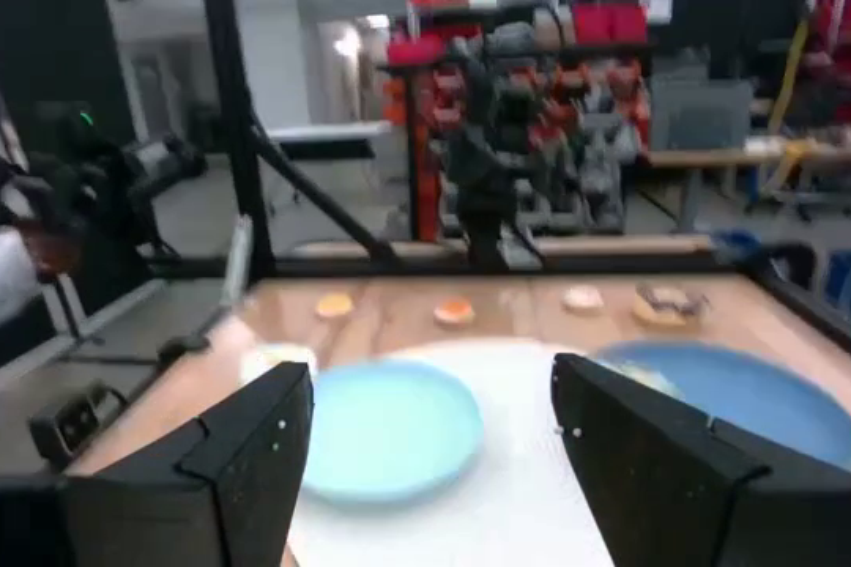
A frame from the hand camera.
the plate at (x=399, y=430) along-axis offset from the fingertips:
27.6cm
the plate at (x=399, y=430) vertical displacement from gripper boresight, wrist camera:
Down by 21.8cm
